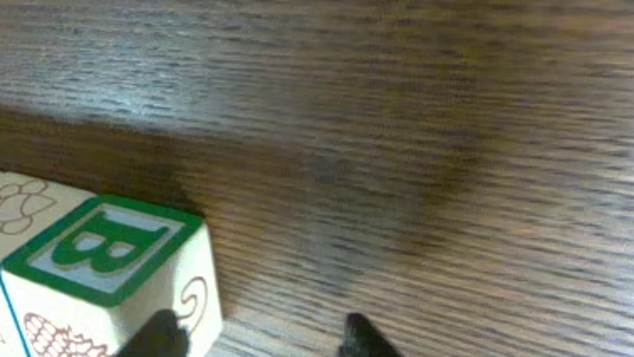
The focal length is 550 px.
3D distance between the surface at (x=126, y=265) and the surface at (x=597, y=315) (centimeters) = 7.9
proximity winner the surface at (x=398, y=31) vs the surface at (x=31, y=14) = surface at (x=398, y=31)
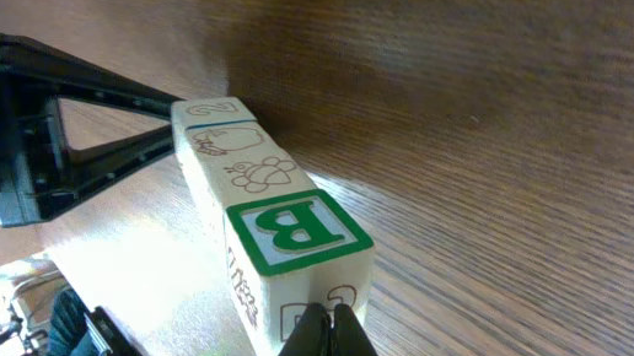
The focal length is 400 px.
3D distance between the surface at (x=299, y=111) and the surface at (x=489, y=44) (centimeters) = 7.9
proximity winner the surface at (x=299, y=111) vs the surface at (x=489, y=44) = surface at (x=489, y=44)
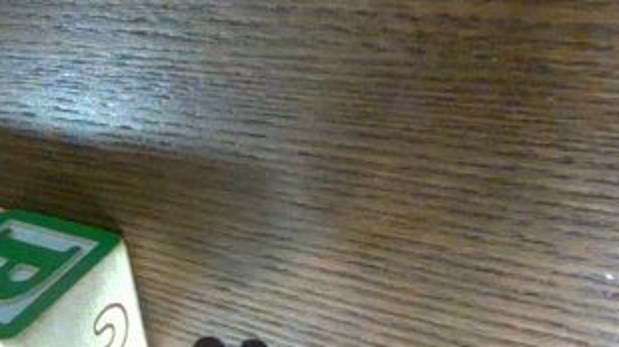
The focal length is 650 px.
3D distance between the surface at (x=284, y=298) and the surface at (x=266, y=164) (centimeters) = 2.4
